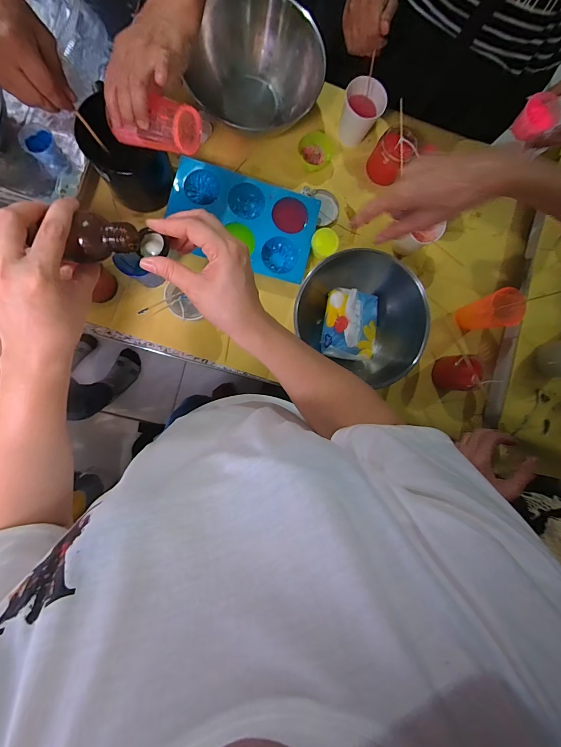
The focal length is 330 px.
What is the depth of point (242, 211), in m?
0.60
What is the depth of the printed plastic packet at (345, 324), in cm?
61.0
